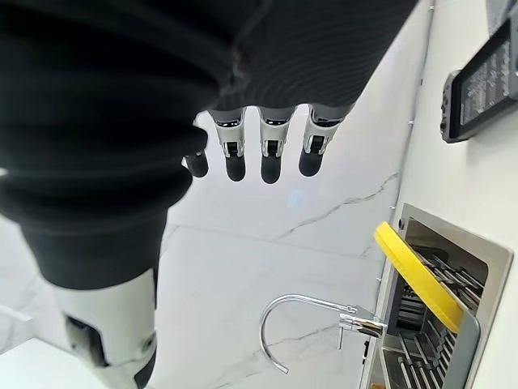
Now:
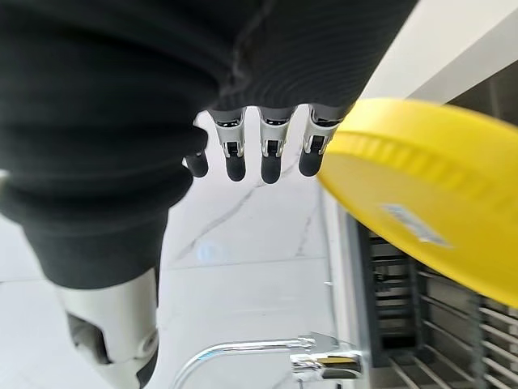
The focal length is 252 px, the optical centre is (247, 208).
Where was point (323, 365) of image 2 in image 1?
[361, 325]
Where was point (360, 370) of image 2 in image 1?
[381, 334]
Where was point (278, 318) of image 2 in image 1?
[336, 290]
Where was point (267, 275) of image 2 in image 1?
[336, 261]
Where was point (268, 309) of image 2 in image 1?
[331, 282]
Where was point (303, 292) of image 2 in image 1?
[358, 279]
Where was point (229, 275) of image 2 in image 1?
[310, 254]
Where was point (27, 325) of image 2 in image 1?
[187, 247]
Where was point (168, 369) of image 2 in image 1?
[260, 296]
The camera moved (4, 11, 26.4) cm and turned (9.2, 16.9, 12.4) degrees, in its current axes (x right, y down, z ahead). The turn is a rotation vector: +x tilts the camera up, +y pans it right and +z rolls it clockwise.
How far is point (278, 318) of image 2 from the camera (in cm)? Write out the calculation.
Match in image 1: (336, 290)
Lens distortion: small
With the camera's turn undone = (336, 290) rotated by (-9.2, -16.9, -12.4) degrees = (281, 317)
Parallax in x = 281 - 278 = 3 px, too small to triangulate
Depth by eye: about 49.3 cm
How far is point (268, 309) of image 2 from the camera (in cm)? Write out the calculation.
Match in image 1: (331, 282)
Lens distortion: small
With the camera's turn undone = (331, 282) rotated by (-9.2, -16.9, -12.4) degrees = (274, 310)
Parallax in x = 274 - 268 = 6 px, too small to triangulate
Depth by eye: about 49.3 cm
